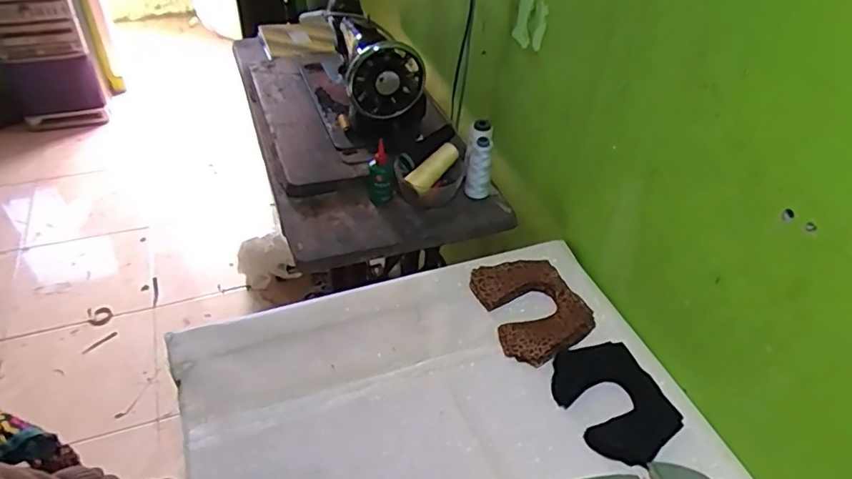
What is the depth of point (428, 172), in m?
0.965
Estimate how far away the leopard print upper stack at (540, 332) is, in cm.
81.4
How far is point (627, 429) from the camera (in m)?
0.704
